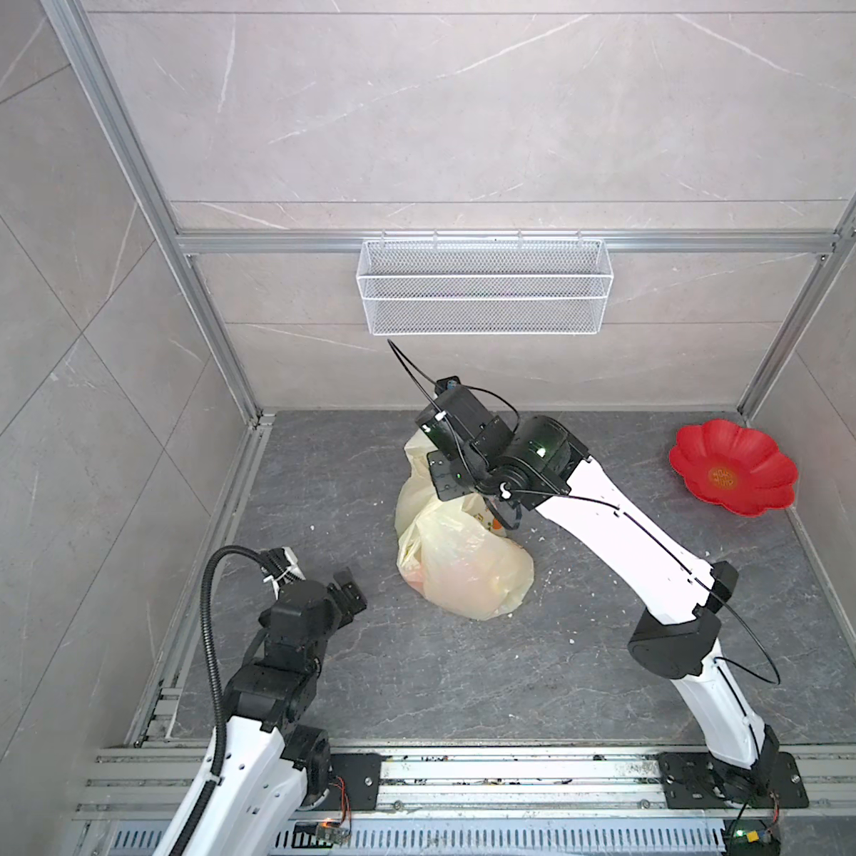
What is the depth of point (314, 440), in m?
1.173
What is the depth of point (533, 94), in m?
0.766
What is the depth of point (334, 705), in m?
0.821
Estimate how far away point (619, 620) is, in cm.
91.1
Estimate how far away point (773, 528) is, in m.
1.037
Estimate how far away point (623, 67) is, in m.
0.741
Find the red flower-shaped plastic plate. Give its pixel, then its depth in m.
(738, 469), 1.123 m
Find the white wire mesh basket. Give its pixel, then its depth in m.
(564, 292), 0.898 m
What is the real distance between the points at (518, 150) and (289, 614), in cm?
75.9
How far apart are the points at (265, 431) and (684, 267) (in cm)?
97.1
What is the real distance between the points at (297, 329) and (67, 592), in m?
0.617
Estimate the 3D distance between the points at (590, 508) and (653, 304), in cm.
70.9
